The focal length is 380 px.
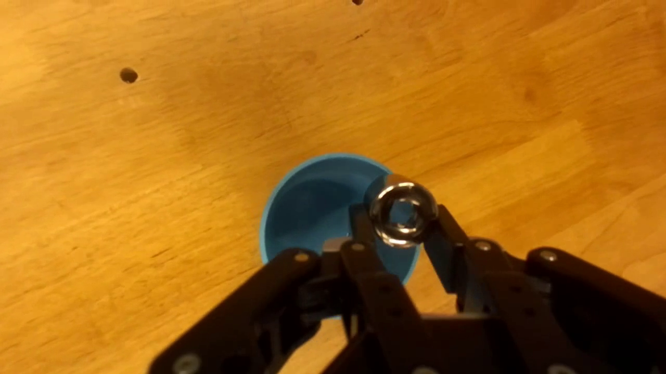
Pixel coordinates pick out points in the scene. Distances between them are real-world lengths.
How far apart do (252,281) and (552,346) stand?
0.073m

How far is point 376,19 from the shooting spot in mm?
271

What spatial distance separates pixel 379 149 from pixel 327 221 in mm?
63

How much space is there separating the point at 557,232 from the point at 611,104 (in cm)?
11.7

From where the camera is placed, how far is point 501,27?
0.959 ft

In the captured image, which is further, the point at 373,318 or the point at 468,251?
the point at 468,251

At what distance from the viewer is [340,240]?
0.144 meters

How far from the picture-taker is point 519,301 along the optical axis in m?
0.093

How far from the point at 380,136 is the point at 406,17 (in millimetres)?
89

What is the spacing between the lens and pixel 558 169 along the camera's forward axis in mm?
303

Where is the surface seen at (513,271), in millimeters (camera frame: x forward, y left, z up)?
(112, -53, -24)

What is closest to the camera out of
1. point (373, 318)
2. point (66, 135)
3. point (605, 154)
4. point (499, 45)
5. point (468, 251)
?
point (373, 318)

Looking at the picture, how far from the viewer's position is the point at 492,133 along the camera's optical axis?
291 millimetres

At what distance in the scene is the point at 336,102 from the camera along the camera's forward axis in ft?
0.867

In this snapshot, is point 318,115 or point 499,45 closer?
point 318,115

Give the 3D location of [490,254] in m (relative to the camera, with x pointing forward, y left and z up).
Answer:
(0.124, -0.051, -0.021)

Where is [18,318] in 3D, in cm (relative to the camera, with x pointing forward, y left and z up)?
(22.3, 18.4, -7.6)

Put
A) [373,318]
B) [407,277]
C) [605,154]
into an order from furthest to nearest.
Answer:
[605,154]
[407,277]
[373,318]

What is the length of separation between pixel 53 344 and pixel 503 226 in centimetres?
30.9

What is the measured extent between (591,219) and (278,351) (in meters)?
0.305

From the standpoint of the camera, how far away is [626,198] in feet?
1.041

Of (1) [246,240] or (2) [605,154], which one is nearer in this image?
(1) [246,240]

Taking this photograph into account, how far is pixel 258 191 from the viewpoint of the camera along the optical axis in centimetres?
25.3
